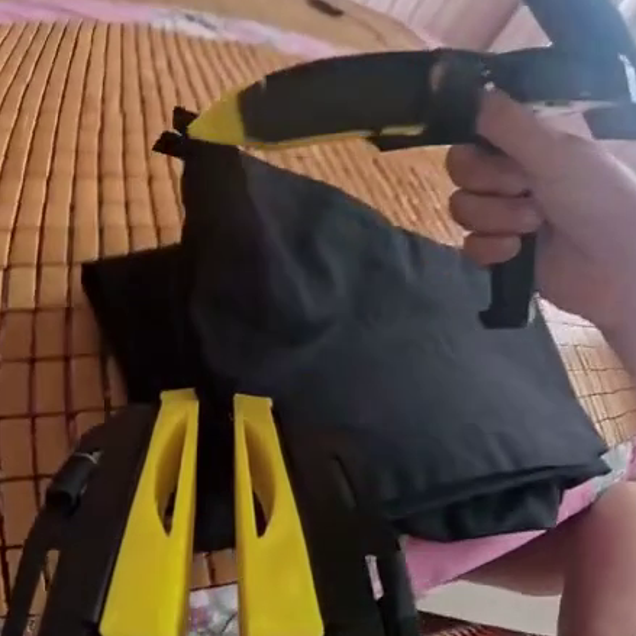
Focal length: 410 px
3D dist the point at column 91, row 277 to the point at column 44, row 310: 4.7 cm
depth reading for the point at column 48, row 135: 37.9 cm
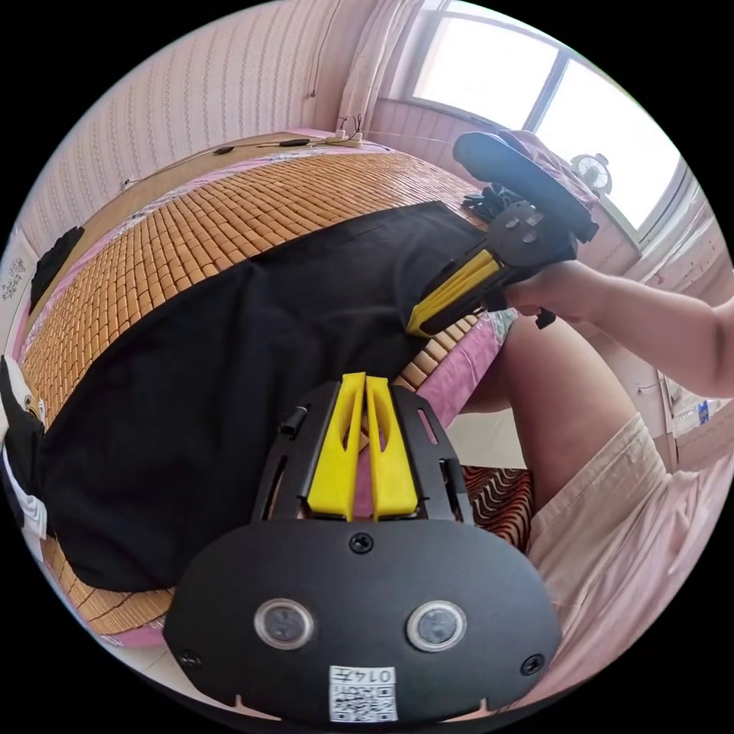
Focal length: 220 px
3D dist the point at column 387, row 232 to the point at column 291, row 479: 43.9 cm
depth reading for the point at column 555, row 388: 24.4 cm
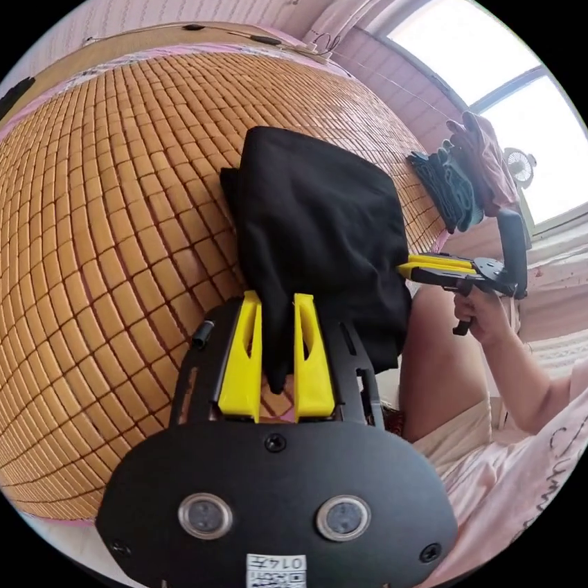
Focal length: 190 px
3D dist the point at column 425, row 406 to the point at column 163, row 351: 41.7 cm
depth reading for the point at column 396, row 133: 60.6 cm
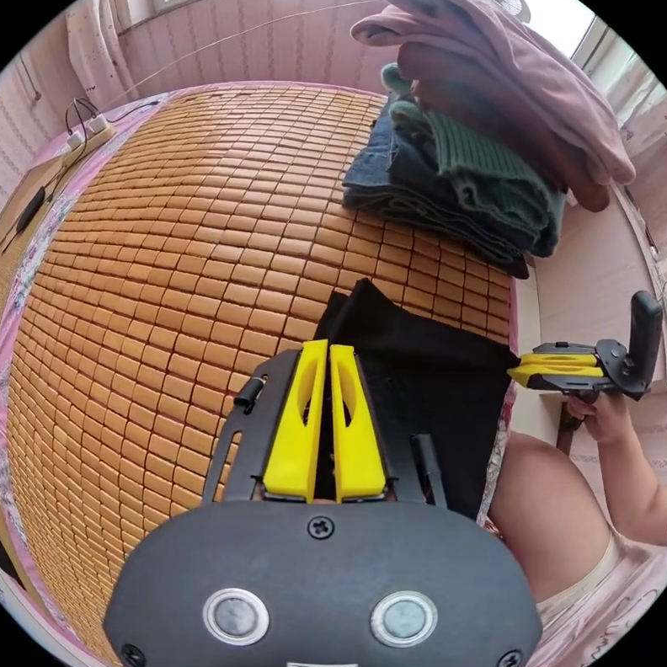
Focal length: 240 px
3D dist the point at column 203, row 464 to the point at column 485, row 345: 34.0 cm
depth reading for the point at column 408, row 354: 23.7 cm
